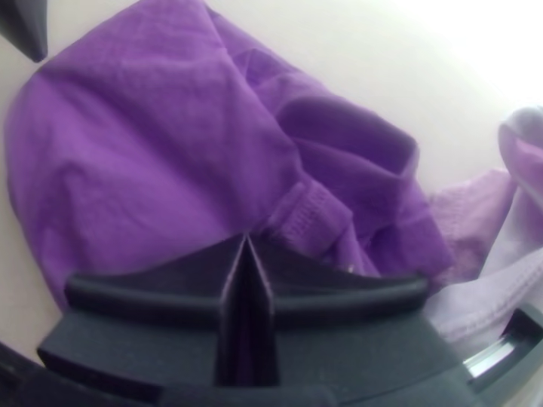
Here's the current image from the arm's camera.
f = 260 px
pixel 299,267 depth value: 63 mm
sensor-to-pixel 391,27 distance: 175 mm
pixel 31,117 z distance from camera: 100 mm
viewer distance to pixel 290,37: 165 mm
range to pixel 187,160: 114 mm
